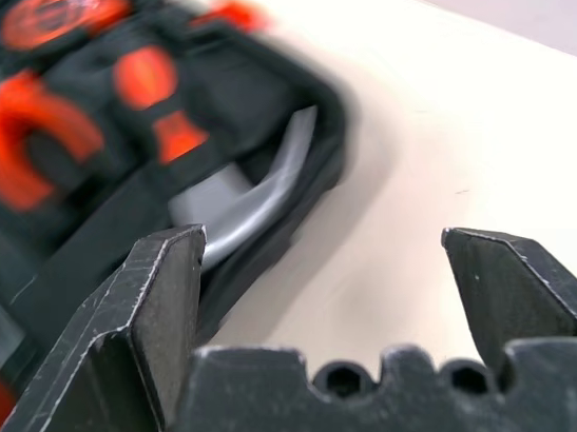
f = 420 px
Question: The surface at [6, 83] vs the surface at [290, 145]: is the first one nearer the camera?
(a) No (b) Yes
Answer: (a) No

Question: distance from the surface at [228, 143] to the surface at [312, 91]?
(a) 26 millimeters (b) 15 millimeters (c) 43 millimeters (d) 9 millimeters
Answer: (c) 43 millimeters

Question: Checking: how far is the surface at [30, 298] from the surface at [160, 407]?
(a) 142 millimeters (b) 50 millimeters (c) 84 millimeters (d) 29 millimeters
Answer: (a) 142 millimeters

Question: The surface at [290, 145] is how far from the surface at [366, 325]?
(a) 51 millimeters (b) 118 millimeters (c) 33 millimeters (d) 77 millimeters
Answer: (d) 77 millimeters

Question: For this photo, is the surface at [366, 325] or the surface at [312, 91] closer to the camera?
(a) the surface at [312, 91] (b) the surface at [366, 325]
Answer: (b) the surface at [366, 325]

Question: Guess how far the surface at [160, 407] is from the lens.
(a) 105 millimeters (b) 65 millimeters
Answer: (b) 65 millimeters

